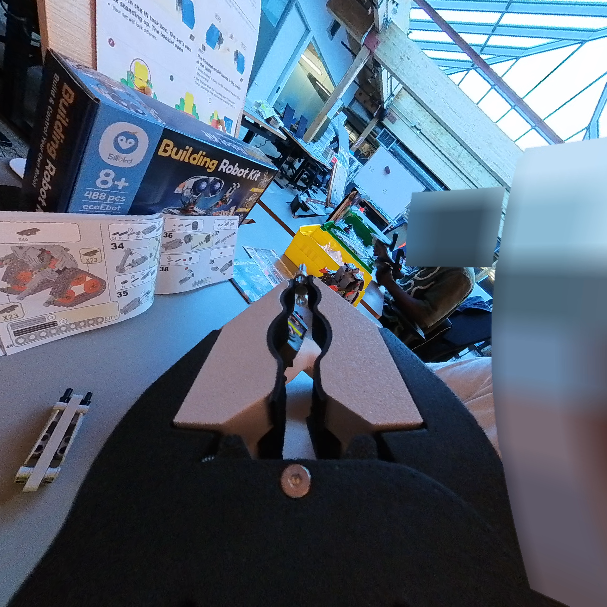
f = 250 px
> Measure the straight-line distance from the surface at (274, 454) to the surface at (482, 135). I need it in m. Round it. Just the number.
6.8
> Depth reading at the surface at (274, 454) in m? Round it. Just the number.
0.3
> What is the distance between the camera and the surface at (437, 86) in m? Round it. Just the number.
4.8
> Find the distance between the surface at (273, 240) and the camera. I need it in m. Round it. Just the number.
0.8
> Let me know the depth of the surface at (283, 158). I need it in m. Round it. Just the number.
4.4
